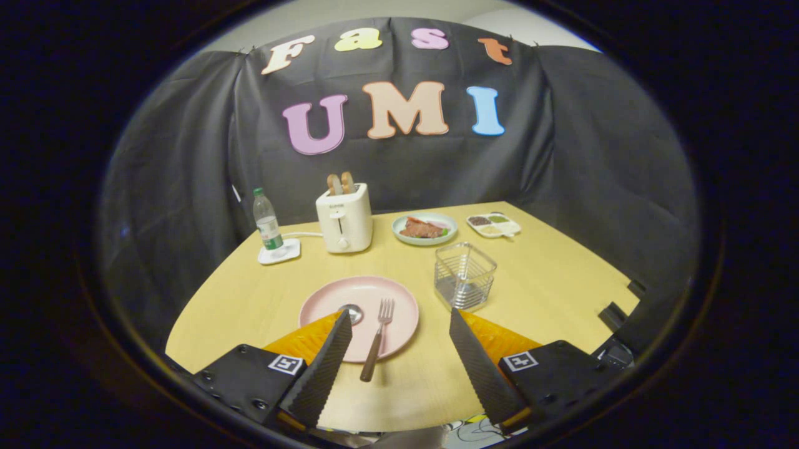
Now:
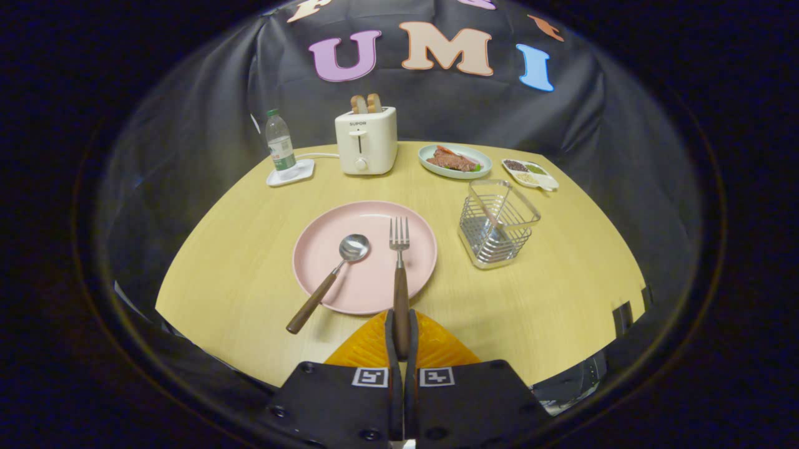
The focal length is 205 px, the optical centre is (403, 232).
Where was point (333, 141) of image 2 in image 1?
[315, 220]
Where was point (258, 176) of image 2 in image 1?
[248, 253]
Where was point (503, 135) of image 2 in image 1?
[466, 190]
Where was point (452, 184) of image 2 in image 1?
[425, 251]
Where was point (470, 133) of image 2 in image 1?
[435, 195]
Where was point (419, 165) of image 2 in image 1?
[393, 238]
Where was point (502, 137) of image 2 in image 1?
[466, 192]
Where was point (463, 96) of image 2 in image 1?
[423, 163]
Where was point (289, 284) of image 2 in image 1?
hidden
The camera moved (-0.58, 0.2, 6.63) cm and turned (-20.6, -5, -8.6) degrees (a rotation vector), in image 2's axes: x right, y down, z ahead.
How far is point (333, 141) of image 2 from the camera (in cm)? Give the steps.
Same point in image 1: (315, 220)
Lens distortion: too large to triangulate
Depth ≈ 75.8 cm
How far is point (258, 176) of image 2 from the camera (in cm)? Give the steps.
Same point in image 1: (248, 253)
Lens distortion: too large to triangulate
Depth ≈ 54.0 cm
